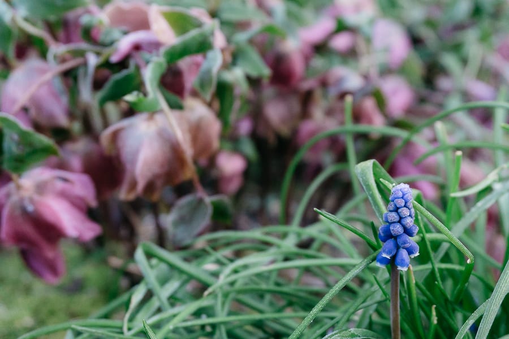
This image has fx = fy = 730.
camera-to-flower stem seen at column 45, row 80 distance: 15 in
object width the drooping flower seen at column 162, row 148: 2 in
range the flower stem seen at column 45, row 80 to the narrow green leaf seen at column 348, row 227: 7 in
